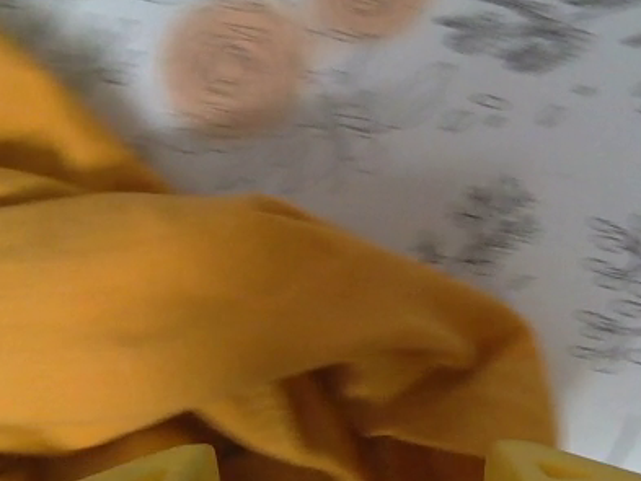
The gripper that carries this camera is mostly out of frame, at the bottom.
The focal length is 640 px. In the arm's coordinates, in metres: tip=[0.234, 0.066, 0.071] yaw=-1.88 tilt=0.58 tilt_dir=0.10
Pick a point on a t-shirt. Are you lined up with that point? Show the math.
T-shirt: pixel (356, 393)
Spot straight below the gripper: (397, 418)
Offset right in the image ≈ -0.008 m
Offset up in the image ≈ 0.005 m
Image right, in the arm's axes = (cos(yaw), sin(yaw)) = (cos(-1.88), sin(-1.88)) = (-0.304, -0.953)
Image up, in the arm's axes = (-sin(yaw), cos(yaw)) = (0.953, -0.304)
Move = offset right · image right + offset up · image up = -0.008 · (-0.304, -0.953) + 0.005 · (0.953, -0.304) = (0.007, 0.006) m
New position = tip + move = (0.234, 0.066) + (0.007, 0.006) = (0.241, 0.072) m
Distance to move = √(0.007² + 0.006²) = 0.009 m
Lined up (within 0.02 m)? 0.009 < 0.02, so yes
